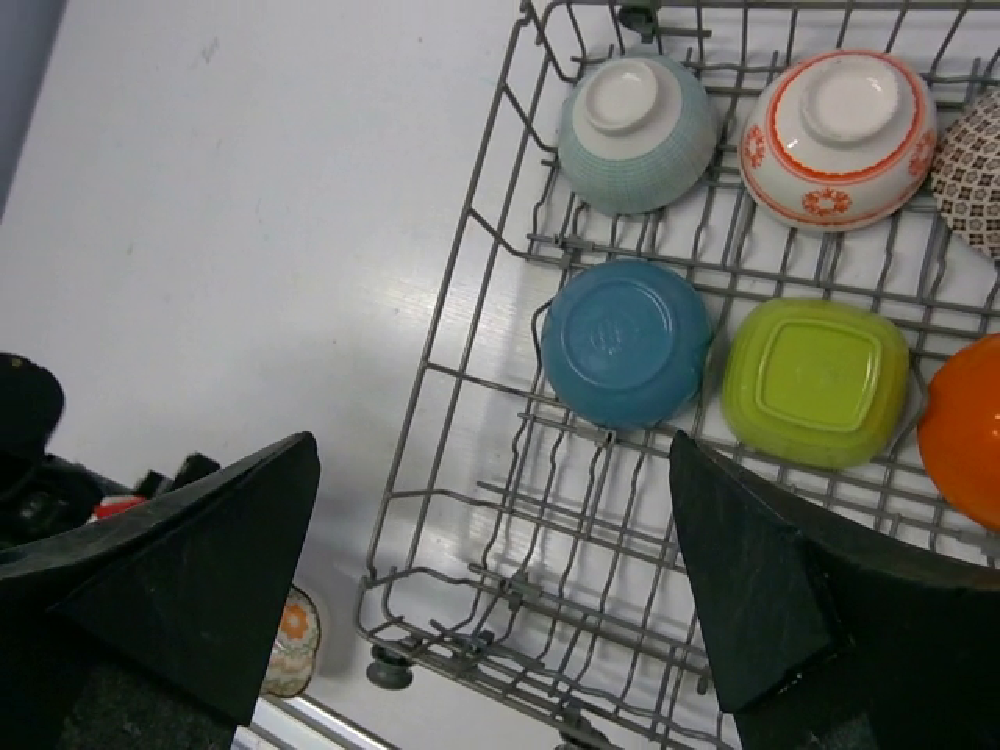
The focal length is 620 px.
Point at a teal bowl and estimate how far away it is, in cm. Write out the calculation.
Location: (636, 132)
Endpoints: (637, 55), (637, 211)
Size in pixels = 211 − 55 = 156 px
Real size ≈ 9.7 cm
Depth = focal length × real size ÷ size in pixels = 620 × 9.7 ÷ 156 = 38.6 cm
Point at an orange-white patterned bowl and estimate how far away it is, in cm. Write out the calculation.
Location: (838, 139)
Endpoints: (838, 50), (838, 230)
Size in pixels = 230 − 50 = 180 px
Real size ≈ 10.3 cm
Depth = focal length × real size ÷ size in pixels = 620 × 10.3 ÷ 180 = 35.5 cm
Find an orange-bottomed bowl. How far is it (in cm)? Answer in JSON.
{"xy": [960, 425], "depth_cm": 32.3}
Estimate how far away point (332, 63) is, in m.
0.556
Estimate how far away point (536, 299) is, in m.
0.462
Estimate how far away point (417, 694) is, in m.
0.461
